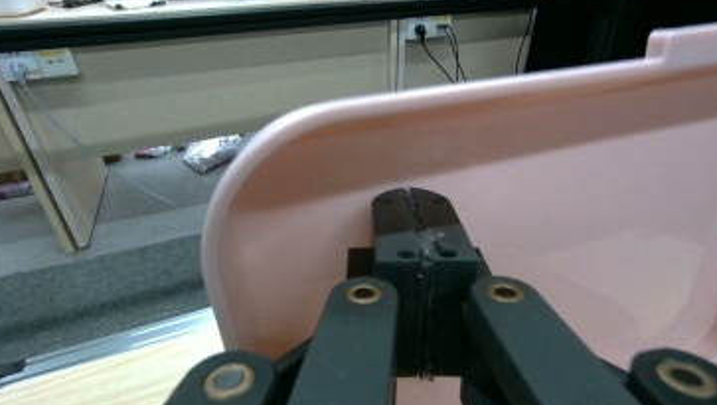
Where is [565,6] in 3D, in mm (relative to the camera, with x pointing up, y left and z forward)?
(533, -566, 1133)

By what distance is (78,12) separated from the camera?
3.744 ft

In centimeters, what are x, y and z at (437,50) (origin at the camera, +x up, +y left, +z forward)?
(53.2, -27.7, 147.9)

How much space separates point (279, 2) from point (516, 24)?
1026 mm

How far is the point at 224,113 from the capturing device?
1.409 m

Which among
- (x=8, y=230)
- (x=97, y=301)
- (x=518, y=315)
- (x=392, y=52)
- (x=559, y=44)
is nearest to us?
(x=518, y=315)

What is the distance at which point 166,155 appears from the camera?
2040 millimetres

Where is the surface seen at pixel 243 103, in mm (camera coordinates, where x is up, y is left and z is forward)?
(323, 373, 1408)

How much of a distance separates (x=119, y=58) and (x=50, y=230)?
758 millimetres

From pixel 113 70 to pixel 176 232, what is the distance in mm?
579

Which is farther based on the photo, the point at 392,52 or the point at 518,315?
the point at 392,52

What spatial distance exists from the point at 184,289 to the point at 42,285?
44.6 cm

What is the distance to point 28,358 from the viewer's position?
1.136m

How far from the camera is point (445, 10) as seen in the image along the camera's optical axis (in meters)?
1.004

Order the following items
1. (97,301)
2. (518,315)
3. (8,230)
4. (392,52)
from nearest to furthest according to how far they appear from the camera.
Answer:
(518,315)
(97,301)
(392,52)
(8,230)

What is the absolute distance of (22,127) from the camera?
123.6 centimetres

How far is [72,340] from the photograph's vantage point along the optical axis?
117.7 centimetres

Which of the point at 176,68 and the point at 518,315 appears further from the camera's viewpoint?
the point at 176,68

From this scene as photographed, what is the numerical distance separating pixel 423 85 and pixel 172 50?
831 millimetres

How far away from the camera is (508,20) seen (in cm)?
150.7

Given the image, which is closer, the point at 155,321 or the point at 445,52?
the point at 155,321

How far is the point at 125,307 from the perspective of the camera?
1.269 m
